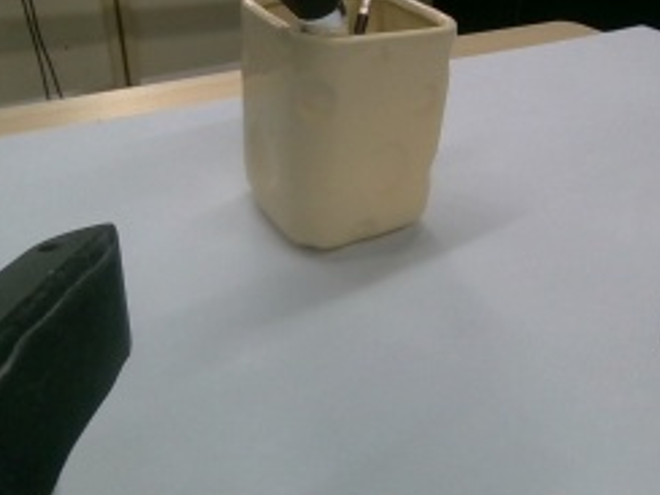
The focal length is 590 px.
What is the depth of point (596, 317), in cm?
26.6
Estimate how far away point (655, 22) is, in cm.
119.3
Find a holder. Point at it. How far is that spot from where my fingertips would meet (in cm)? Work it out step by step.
Where the fingertips would meet: pixel (389, 247), depth: about 11.4 cm
Holder: pixel (344, 120), depth: about 24.7 cm
Ahead = object depth - fingertip depth = 24.7 - 11.4 = 13.3 cm
Right of the fingertips: about -0.7 cm
Down from the fingertips: about -4.4 cm
Total distance = sqrt(ahead^2 + right^2 + down^2) = sqrt(13.3^2 + (-0.7)^2 + (-4.4)^2) = 14.0 cm
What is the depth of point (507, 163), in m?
0.381
